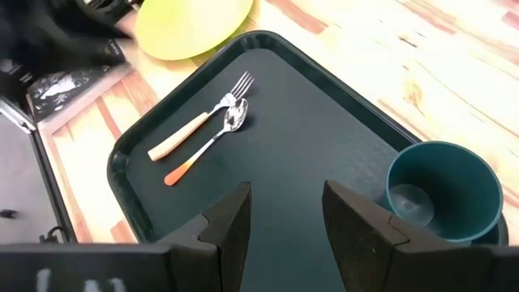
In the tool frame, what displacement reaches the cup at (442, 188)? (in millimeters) The gripper should go 176 mm to the right, 80 mm down and 146 mm forward.
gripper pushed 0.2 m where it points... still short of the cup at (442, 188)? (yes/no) no
